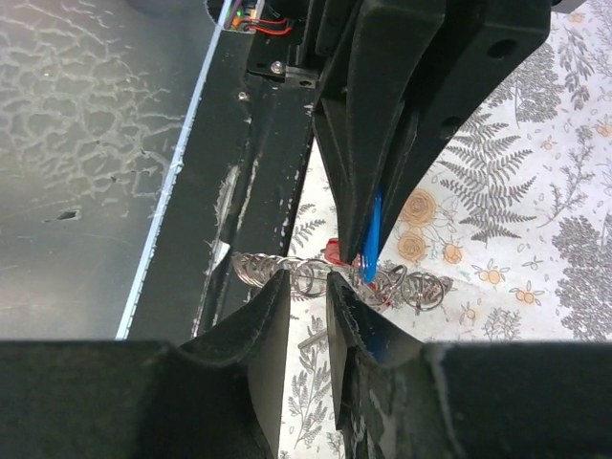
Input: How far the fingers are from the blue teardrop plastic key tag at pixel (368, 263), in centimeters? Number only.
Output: 3.4
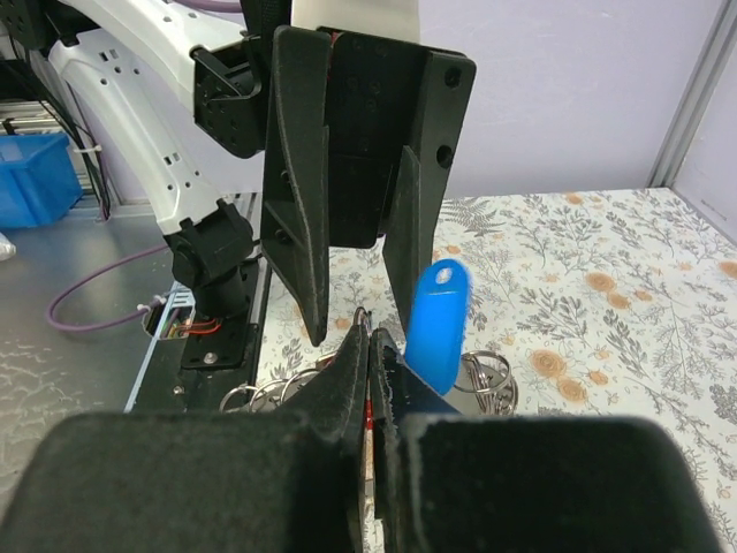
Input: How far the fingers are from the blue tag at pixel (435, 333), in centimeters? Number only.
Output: 2.2
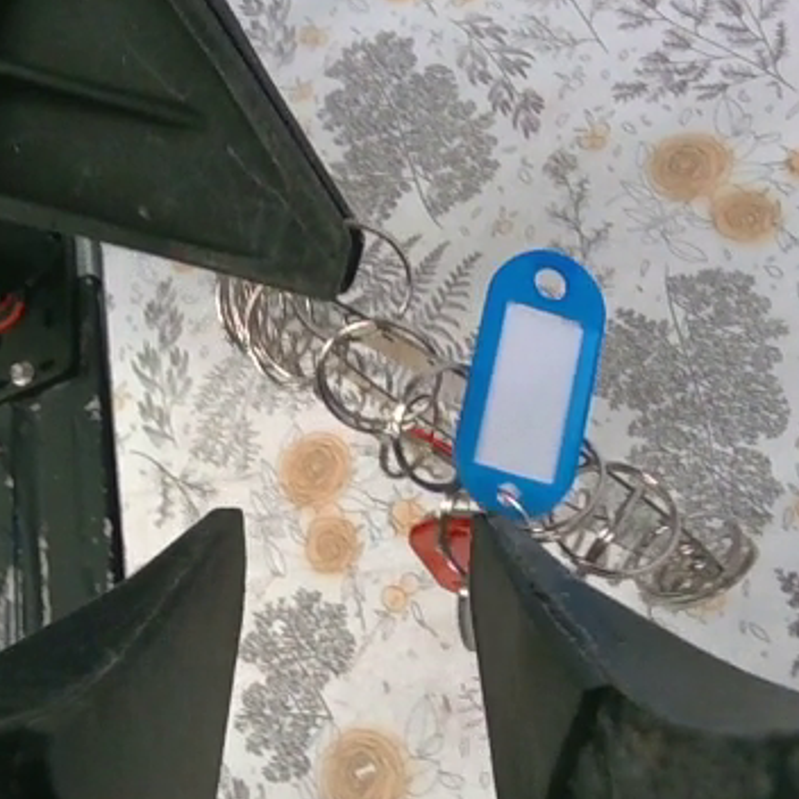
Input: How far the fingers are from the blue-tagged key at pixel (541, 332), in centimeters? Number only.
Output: 4.5
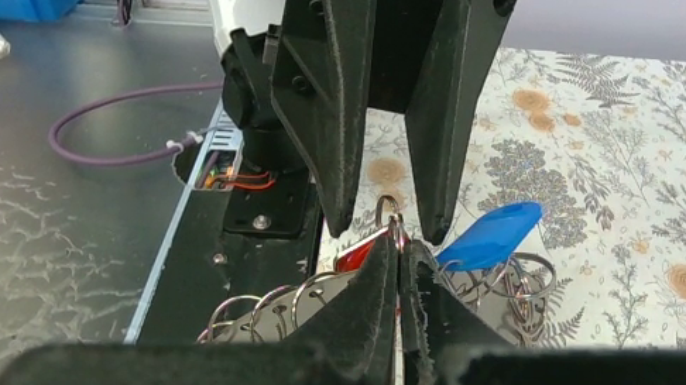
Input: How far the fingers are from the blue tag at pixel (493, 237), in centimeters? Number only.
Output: 2.6
